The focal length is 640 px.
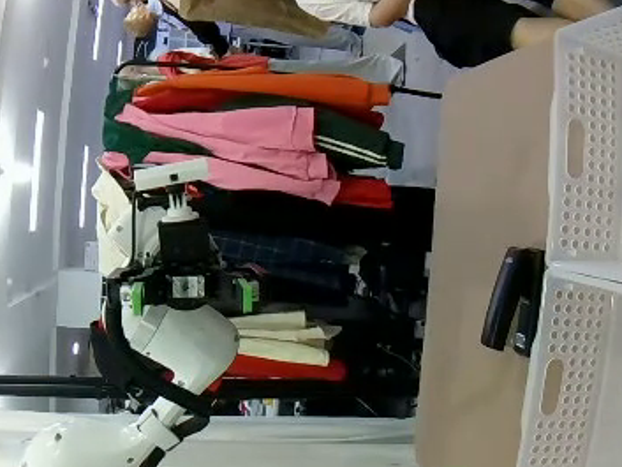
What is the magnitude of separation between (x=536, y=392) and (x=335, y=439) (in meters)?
1.676

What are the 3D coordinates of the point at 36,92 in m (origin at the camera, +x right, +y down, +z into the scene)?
(-2.015, -1.095, 4.395)

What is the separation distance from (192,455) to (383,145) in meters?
1.105

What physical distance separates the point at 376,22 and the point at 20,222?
3.109 m

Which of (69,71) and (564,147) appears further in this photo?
(69,71)

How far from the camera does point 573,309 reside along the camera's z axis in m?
0.538

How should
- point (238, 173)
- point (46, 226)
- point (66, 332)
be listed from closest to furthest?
1. point (238, 173)
2. point (46, 226)
3. point (66, 332)

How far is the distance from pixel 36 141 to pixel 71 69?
0.902 metres

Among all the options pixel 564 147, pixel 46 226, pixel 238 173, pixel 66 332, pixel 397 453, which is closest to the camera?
pixel 564 147

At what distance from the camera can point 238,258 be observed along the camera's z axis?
6.045 feet

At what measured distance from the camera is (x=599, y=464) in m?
0.528

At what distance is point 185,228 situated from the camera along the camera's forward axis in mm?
634

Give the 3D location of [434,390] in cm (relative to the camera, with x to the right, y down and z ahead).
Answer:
(18.7, 23.0, 92.2)

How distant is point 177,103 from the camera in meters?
1.818

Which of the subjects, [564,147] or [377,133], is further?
[377,133]

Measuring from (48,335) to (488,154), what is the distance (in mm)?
5018

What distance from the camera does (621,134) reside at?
536 millimetres

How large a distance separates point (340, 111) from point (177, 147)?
492mm

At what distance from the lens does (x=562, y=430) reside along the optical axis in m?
0.544

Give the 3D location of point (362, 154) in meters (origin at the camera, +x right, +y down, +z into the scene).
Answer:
(0.150, -0.232, 1.858)

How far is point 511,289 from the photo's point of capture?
66.5 cm

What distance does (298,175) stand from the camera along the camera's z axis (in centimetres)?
178.9

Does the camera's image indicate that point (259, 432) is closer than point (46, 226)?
Yes
